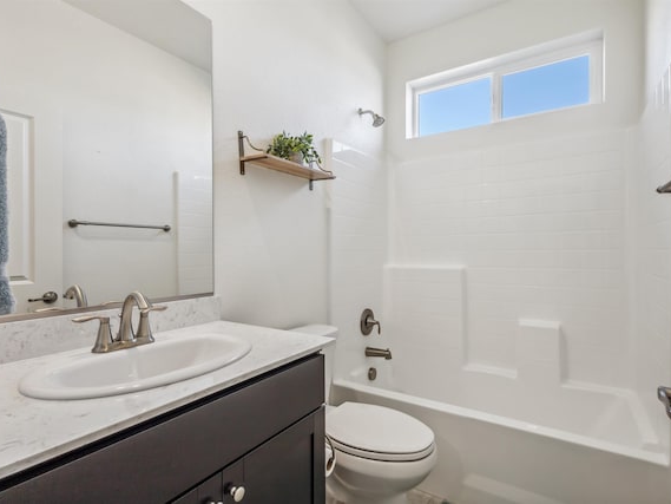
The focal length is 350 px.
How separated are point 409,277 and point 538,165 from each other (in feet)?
3.67

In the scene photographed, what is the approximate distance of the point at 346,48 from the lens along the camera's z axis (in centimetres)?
226

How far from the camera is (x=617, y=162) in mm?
1950

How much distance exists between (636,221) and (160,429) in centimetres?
240

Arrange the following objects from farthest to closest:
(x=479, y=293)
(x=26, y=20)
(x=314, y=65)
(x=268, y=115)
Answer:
(x=479, y=293) → (x=314, y=65) → (x=268, y=115) → (x=26, y=20)

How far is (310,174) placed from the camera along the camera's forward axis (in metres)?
1.80

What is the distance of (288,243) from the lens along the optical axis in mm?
1792

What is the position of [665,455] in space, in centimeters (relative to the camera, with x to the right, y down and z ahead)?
(121, 74, 123)

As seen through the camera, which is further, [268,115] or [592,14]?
[592,14]

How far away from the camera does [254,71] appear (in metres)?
1.60

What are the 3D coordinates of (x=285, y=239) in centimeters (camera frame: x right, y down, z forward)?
(-25, -7, 178)

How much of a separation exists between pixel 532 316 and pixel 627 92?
1405mm

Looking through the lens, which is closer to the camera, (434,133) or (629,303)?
(629,303)

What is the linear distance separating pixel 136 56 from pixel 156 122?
0.69 feet

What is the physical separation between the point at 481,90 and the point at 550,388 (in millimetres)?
2072

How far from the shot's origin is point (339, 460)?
1334 millimetres

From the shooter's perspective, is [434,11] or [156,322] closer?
[156,322]

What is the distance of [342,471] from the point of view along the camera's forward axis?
134 centimetres

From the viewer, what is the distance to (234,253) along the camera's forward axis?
1502mm

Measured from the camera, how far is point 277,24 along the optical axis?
1.73 m

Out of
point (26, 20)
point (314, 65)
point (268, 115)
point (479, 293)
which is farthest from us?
point (479, 293)

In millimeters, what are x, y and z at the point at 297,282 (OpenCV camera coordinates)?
(-198, 163, 1845)

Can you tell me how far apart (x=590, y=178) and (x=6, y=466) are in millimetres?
2597
